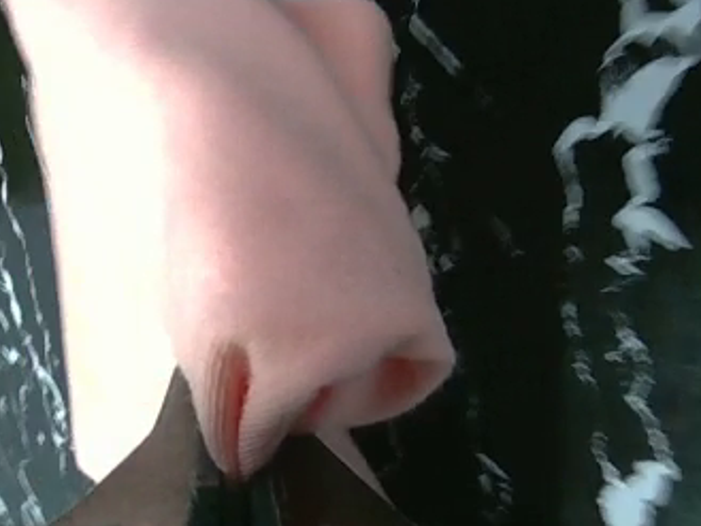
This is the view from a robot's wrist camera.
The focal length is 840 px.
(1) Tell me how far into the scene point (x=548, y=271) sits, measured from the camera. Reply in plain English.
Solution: 19.7 cm.
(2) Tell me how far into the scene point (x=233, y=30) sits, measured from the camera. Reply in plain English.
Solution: 14.4 cm.
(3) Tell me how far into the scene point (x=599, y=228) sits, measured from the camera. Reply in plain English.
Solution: 18.6 cm.
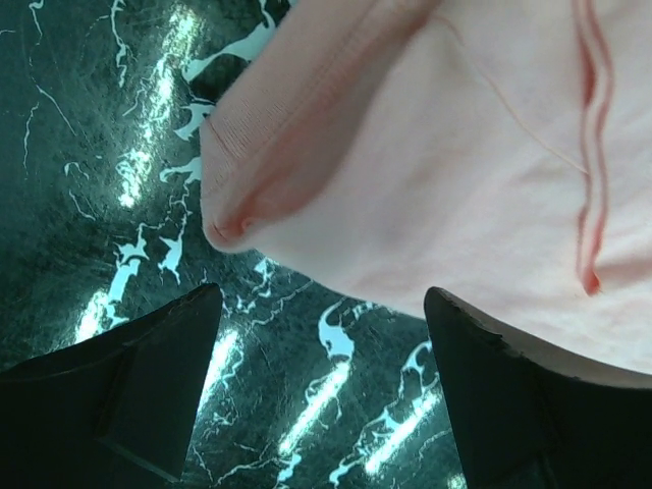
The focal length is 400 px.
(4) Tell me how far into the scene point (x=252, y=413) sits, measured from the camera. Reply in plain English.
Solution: 21.5 cm.
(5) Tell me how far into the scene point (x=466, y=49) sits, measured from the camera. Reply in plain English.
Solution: 13.4 cm.
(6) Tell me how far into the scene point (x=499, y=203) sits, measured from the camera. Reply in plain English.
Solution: 16.4 cm.
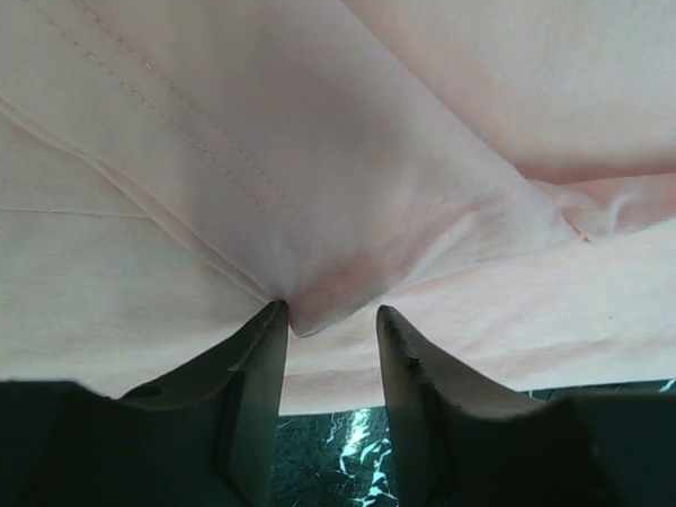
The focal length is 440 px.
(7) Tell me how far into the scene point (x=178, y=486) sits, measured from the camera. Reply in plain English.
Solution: 5.7 cm.
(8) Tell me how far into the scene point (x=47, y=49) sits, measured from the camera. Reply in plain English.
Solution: 10.4 cm.
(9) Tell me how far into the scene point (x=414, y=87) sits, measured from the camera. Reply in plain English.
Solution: 12.2 cm.
